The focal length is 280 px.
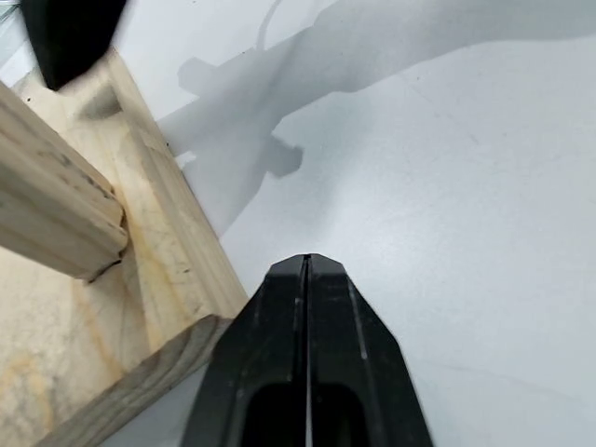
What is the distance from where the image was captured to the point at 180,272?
83 millimetres

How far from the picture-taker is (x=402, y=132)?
0.11m

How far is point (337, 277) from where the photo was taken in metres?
0.09

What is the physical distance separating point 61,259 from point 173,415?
0.06 meters

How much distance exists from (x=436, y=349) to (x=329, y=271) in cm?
3.6

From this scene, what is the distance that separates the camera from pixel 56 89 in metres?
0.12

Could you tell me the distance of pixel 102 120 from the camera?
0.428 ft

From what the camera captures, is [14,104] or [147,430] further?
[147,430]

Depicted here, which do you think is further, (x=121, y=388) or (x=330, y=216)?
(x=330, y=216)

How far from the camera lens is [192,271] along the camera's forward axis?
8.3cm

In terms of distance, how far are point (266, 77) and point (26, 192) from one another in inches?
4.65

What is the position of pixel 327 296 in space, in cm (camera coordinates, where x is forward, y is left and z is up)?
(7.5, -0.6, -1.4)

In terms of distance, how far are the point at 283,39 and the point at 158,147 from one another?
0.09 metres

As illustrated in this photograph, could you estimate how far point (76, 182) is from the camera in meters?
0.08

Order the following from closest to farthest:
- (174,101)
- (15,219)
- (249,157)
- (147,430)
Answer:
(15,219) → (147,430) → (249,157) → (174,101)

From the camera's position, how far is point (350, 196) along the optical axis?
105mm

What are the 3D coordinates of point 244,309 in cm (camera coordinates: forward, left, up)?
(6.9, 1.5, -1.6)

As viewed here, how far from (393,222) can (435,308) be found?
31 mm

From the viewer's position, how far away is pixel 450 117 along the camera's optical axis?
10.4 centimetres

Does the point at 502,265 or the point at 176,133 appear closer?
the point at 502,265

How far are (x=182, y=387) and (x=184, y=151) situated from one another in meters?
0.11

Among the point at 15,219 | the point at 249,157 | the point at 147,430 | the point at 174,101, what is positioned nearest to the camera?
the point at 15,219

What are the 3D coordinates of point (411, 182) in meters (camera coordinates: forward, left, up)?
(0.100, -0.038, 0.022)
